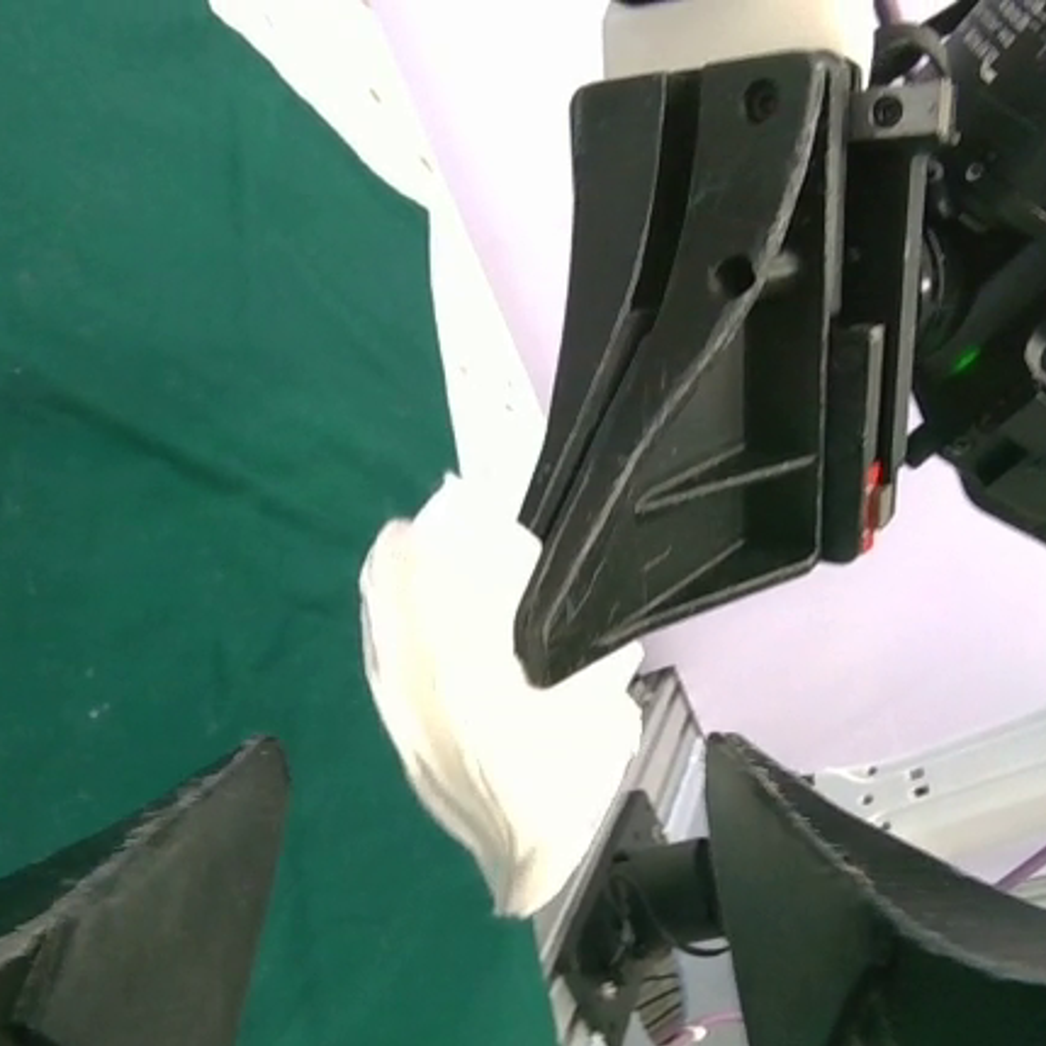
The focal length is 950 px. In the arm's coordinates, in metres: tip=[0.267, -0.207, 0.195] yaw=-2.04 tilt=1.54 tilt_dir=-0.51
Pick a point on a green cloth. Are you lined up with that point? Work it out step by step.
Green cloth: at (103, 400)
Spot straight below the gripper: (496, 748)
Offset right in the image ≈ 0.006 m (measured in the arm's xy plane; from this camera angle, the point appears left of the landing spot)
Offset up in the image ≈ 0.206 m
Image right, in the arm's axes = (cos(yaw), sin(yaw)) = (cos(-2.04), sin(-2.04)) = (-0.452, -0.892)
Image up, in the arm's axes = (-sin(yaw), cos(yaw)) = (0.892, -0.452)
Move = offset right × image right + offset up × image up = 0.006 × (-0.452, -0.892) + 0.206 × (0.892, -0.452) = (0.181, -0.098) m
Goal = tip + move = (0.267, -0.207) + (0.181, -0.098) = (0.448, -0.305) m
Length of the move = √(0.181² + (-0.098)²) = 0.206 m
Lined up (within 0.02 m)? 0.206 ≥ 0.02, so no
